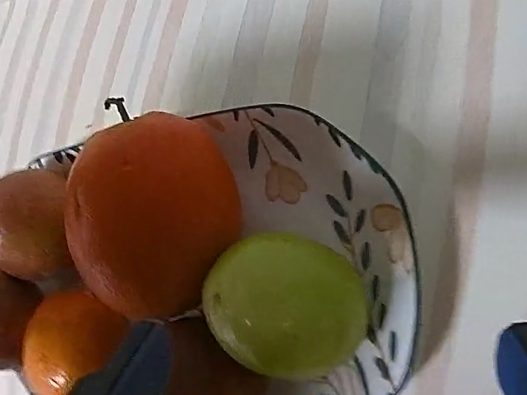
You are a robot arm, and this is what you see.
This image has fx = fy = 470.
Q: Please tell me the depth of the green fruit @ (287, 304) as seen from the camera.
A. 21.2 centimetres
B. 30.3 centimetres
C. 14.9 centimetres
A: C
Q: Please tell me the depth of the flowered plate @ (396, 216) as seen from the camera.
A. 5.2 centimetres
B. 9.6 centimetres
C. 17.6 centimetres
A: C
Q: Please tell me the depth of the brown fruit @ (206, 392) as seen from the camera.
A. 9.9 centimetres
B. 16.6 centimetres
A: B
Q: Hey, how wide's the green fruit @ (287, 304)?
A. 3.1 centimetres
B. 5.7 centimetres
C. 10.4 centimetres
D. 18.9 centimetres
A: B
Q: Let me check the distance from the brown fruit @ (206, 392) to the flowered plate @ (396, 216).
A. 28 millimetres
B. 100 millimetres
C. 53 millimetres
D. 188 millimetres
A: B
